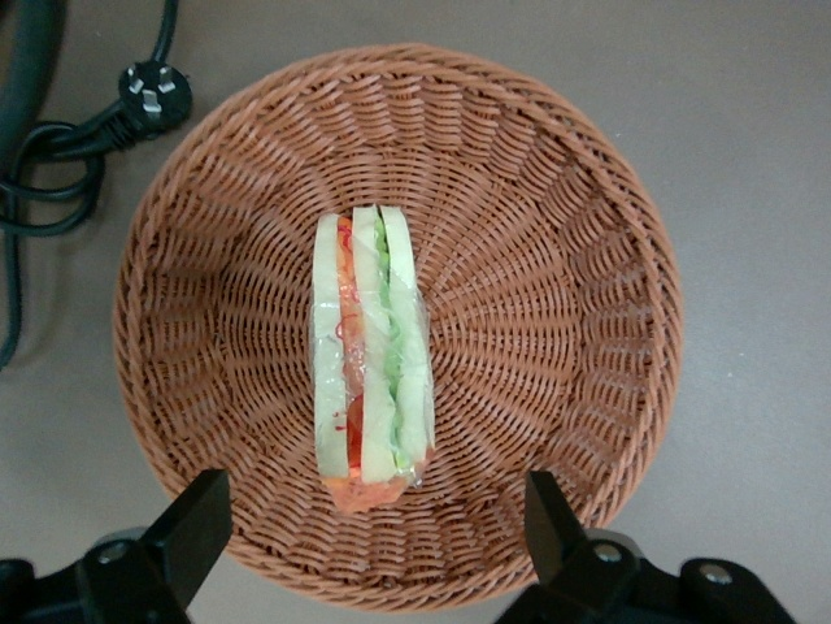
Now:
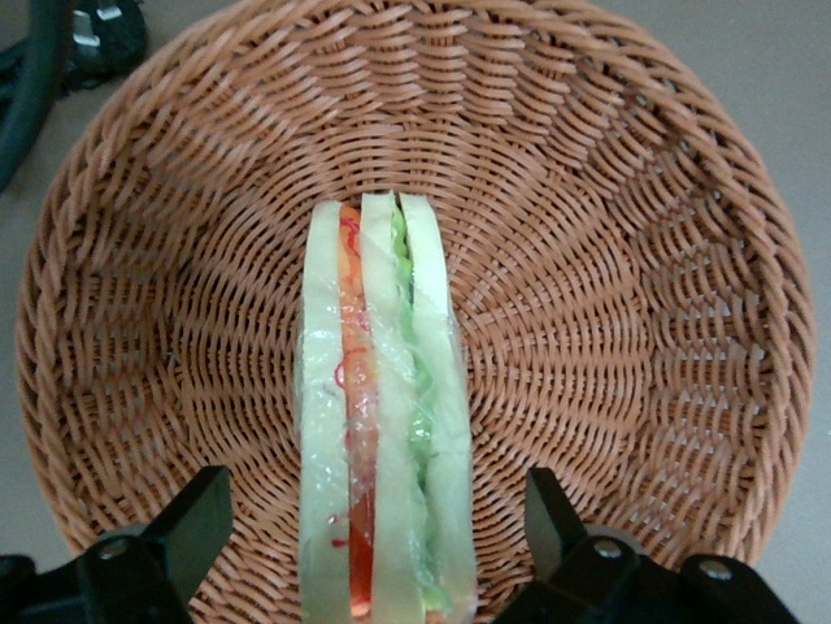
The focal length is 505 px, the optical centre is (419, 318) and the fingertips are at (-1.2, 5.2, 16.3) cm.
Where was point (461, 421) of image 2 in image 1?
[420, 357]
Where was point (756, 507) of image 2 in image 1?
[647, 422]
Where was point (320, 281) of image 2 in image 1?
[324, 270]
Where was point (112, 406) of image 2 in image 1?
[178, 372]
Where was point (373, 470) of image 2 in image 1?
[361, 386]
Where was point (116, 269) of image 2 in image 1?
[178, 271]
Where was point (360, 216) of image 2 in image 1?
[352, 223]
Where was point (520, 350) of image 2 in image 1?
[476, 318]
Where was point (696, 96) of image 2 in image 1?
[584, 128]
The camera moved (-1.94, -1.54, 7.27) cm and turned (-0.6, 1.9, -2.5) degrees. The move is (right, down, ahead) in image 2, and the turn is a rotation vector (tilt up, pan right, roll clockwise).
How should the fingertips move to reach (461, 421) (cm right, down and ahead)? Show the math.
Match in image 1: (420, 357)
Lens distortion: small
Without the rotation = (420, 357) rotated by (0.6, -1.9, 2.5) degrees = (402, 351)
Shift in y = 351 - 421 = -70 px
Pixels from centre = 351 - 318 = 33 px
Depth = (focal length · move down - pixels from centre · move ahead) / shift = (505 · (-1.54) - 33 · 7.27) / (-70) = (-777.7 - 239.91) / (-70) = -1017.61 / (-70) = 14.5 cm
Right of the camera = (x - centre x) · depth / focal length = (461 - 419) · 14.5 / 505 = 1.2 cm
Down from the camera = (y - centre y) · depth / focal length = (421 - 318) · 14.5 / 505 = 3.0 cm
Offset = (right, down, depth) - fingertips = (1.2, 3.0, 14.5) - (-1.2, 5.2, 16.3) = (2.4, -2.2, -1.8) cm
If I closed now, would that point be between the fingertips? no
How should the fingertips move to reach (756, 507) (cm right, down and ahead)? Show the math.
Match in image 1: (647, 422)
Lens distortion: small
Without the rotation = (647, 422) rotated by (0.6, -1.9, 2.5) degrees = (622, 424)
Shift in x = 622 - 756 = -134 px
Pixels from centre = 622 - 419 = 203 px
Depth = (focal length · move right - pixels from centre · move ahead) / shift = (505 · (-1.94) - 203 · 7.27) / (-134) = (-979.7 - 1475.81) / (-134) = -2455.51 / (-134) = 18.3 cm
Right of the camera = (x - centre x) · depth / focal length = (756 - 419) · 18.3 / 505 = 12.2 cm
Down from the camera = (y - centre y) · depth / focal length = (507 - 318) · 18.3 / 505 = 6.8 cm
Offset = (right, down, depth) - fingertips = (12.2, 6.8, 18.3) - (-1.2, 5.2, 16.3) = (13.4, 1.6, 2.0) cm
If I closed now, would that point be between the fingertips? no
